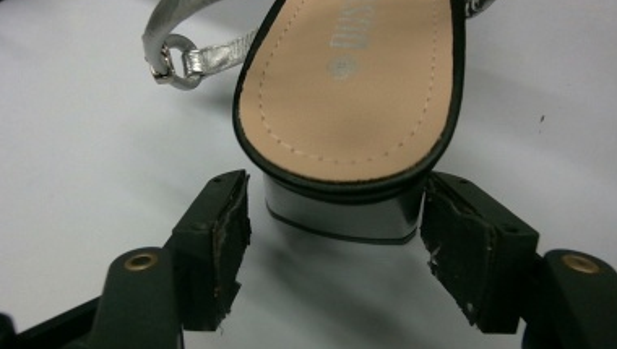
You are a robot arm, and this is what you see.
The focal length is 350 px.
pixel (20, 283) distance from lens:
121 millimeters
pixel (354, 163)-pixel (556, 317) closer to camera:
pixel (556, 317)
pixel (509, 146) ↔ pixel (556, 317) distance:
87 millimeters
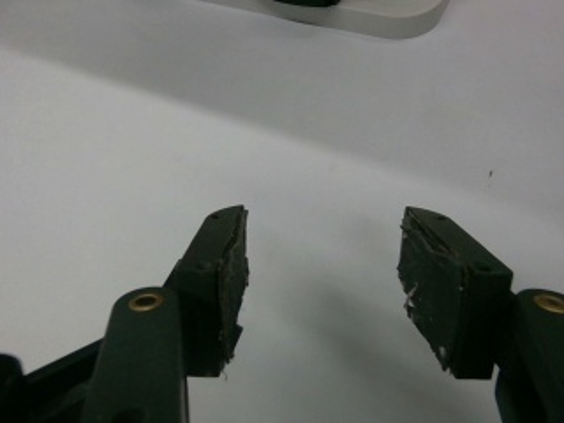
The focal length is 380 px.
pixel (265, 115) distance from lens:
176 millimeters
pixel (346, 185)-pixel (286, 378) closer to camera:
pixel (286, 378)
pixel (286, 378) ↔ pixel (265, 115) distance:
112 millimeters
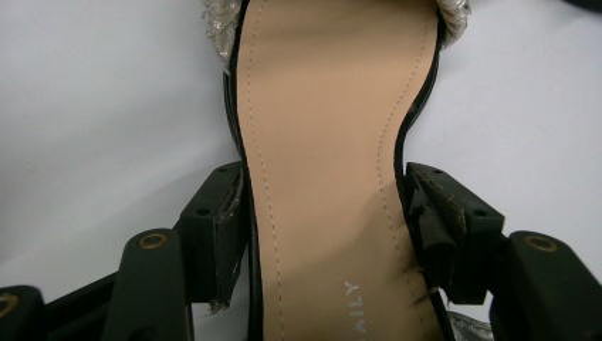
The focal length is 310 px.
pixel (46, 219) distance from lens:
107 millimeters
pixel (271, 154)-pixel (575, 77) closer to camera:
pixel (271, 154)
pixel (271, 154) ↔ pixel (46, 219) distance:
85 millimeters
